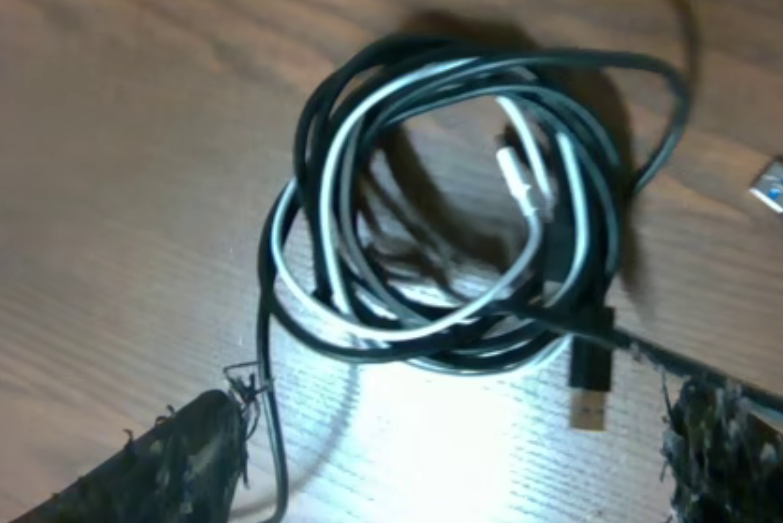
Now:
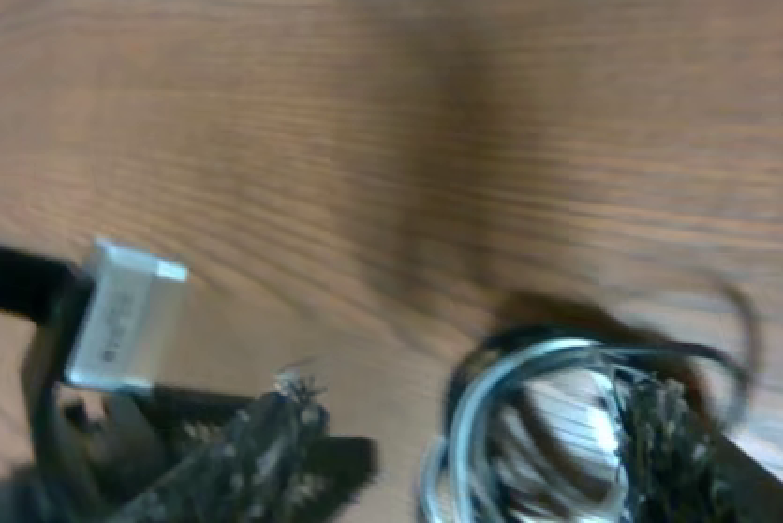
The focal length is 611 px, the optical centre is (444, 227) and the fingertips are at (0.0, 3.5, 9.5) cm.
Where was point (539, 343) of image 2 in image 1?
[434, 66]
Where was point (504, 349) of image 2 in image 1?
[384, 75]
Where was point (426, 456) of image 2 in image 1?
[271, 205]
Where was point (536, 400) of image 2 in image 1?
[414, 143]
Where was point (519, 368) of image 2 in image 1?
[407, 91]
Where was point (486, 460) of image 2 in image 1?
[346, 214]
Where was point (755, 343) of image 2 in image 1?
[694, 74]
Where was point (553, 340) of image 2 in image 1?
[453, 62]
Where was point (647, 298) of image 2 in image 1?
[575, 15]
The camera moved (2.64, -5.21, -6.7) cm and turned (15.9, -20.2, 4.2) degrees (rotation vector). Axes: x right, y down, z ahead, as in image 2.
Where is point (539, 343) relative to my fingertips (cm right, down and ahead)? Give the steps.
In image 1: (434, 66)
Lens distortion: small
With the camera's turn undone = (434, 66) rotated by (-15.9, 20.2, -4.2) degrees = (649, 230)
Disparity in y = 230 - 343 = -113 px
Pixels from centre = 230 - 227 = 3 px
Depth = (focal length × move down - pixels from centre × move ahead) / disparity = (611 × (-5.21) - 3 × (-6.7)) / (-113) = (-3183.31 - (-20.1)) / (-113) = -3163.21 / (-113) = 28.0 cm
Right of the camera = (x - centre x) × depth / focal length = (539 - 444) × 28.0 / 611 = 4.4 cm
Down from the camera = (y - centre y) × depth / focal length = (343 - 227) × 28.0 / 611 = 5.3 cm
From the fingertips = (right, down, depth) - fingertips = (4.4, 5.3, 28.0) - (0.0, 3.5, 9.5) = (4.4, 1.8, 18.5) cm
Would the fingertips close on that exact spot? no
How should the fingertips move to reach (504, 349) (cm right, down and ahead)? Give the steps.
In image 1: (384, 75)
Lens distortion: small
With the camera's turn undone = (384, 75) rotated by (-15.9, 20.2, -4.2) degrees = (598, 244)
Disparity in y = 244 - 349 = -105 px
Pixels from centre = 244 - 227 = 17 px
Depth = (focal length × move down - pixels from centre × move ahead) / disparity = (611 × (-5.21) - 17 × (-6.7)) / (-105) = (-3183.31 - (-113.9)) / (-105) = -3069.41 / (-105) = 29.2 cm
Right of the camera = (x - centre x) × depth / focal length = (504 - 444) × 29.2 / 611 = 2.9 cm
Down from the camera = (y - centre y) × depth / focal length = (349 - 227) × 29.2 / 611 = 5.8 cm
From the fingertips = (right, down, depth) - fingertips = (2.9, 5.8, 29.2) - (0.0, 3.5, 9.5) = (2.9, 2.3, 19.7) cm
Would the fingertips close on that exact spot? no
